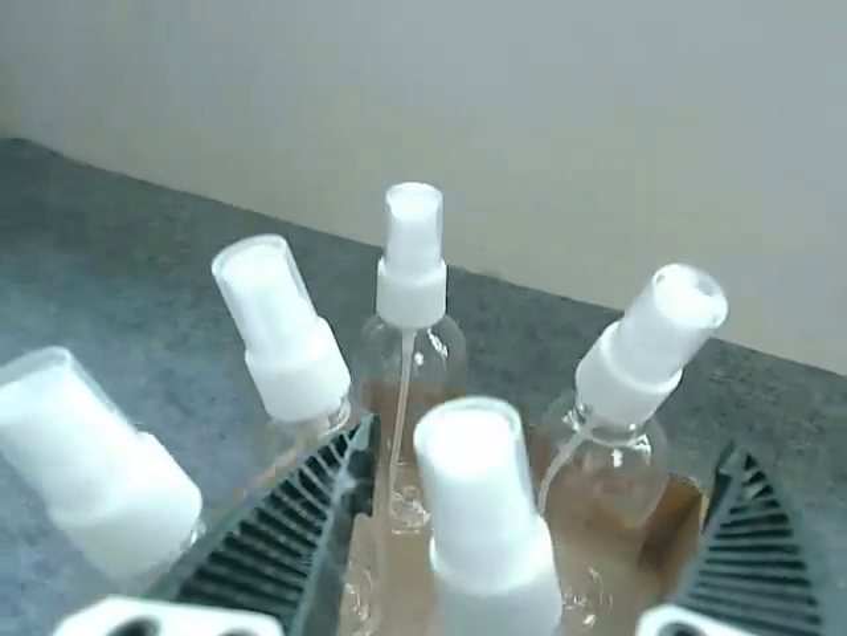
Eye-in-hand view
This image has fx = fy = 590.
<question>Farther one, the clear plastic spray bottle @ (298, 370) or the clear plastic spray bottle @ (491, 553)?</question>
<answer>clear plastic spray bottle @ (298, 370)</answer>
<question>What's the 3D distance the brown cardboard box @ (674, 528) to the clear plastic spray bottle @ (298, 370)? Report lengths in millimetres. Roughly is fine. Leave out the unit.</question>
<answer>170</answer>
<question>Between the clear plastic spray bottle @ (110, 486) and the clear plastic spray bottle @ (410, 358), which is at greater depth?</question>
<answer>clear plastic spray bottle @ (410, 358)</answer>
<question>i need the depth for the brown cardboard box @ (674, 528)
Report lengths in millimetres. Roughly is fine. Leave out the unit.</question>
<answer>234</answer>
